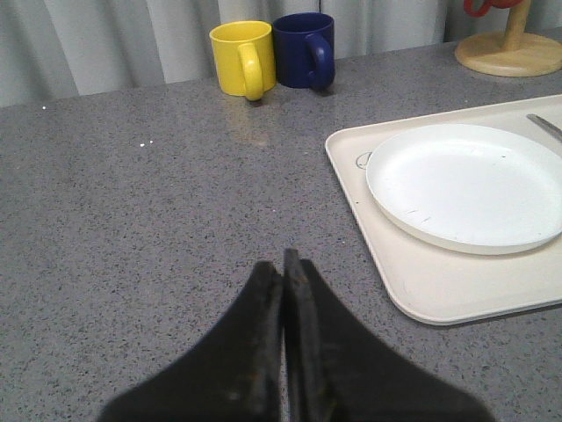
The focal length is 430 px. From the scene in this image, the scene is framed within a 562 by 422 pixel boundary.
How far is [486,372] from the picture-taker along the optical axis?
0.908ft

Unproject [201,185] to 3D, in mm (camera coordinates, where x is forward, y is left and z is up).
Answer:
(463, 86, 7)

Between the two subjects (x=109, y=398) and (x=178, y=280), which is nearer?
(x=109, y=398)

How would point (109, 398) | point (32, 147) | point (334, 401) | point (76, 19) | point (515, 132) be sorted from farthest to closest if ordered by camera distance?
point (76, 19) > point (32, 147) > point (515, 132) > point (109, 398) > point (334, 401)

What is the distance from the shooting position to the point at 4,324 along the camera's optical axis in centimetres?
34.1

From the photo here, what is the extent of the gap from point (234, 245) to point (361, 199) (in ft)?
0.430

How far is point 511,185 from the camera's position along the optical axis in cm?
41.0

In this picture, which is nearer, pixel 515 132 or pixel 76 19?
pixel 515 132

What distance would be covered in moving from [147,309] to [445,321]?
22.2 centimetres

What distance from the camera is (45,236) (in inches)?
16.49

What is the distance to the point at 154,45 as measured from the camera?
0.665m

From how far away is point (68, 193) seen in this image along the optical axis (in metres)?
0.472

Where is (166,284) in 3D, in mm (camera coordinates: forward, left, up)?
(358, 96, -77)

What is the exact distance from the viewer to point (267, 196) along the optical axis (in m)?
0.437

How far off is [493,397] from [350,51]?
1.904ft

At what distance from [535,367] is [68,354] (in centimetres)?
31.8

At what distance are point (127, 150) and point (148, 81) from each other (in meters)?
0.219

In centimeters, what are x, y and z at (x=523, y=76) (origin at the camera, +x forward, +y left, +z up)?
(59.2, -33.0, 15.7)

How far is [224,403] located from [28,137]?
2.064ft

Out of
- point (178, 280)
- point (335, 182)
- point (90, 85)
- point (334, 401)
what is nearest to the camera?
point (334, 401)

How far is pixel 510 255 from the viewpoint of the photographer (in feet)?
1.140

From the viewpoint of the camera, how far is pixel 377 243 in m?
0.372

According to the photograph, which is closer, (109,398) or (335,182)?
(109,398)
